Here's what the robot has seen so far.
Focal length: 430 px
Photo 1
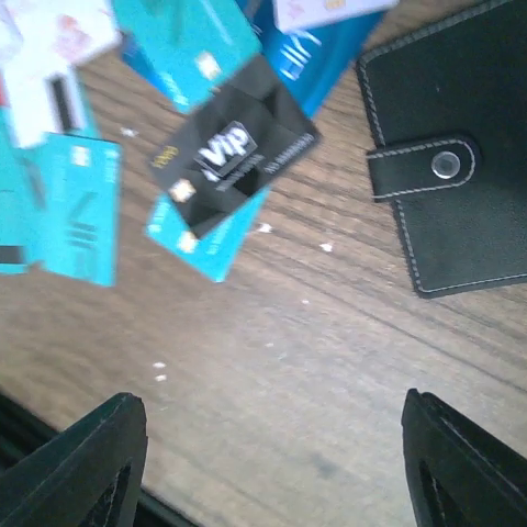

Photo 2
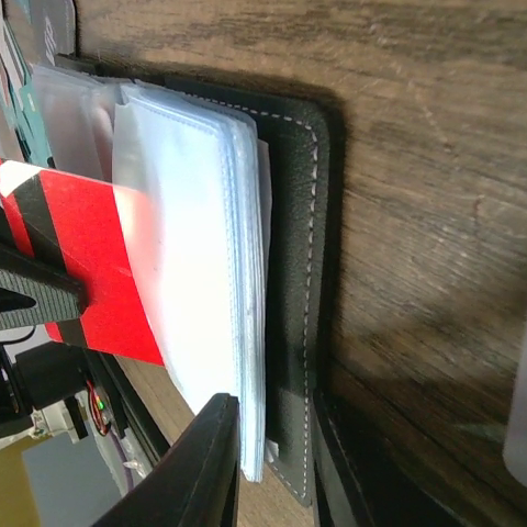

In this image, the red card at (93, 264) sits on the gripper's left.
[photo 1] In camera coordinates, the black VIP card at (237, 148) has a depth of 22 cm.
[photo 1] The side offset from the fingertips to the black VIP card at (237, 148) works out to 2 cm to the left.
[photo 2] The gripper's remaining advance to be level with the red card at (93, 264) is 6 cm.
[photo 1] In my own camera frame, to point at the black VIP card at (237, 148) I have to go up.
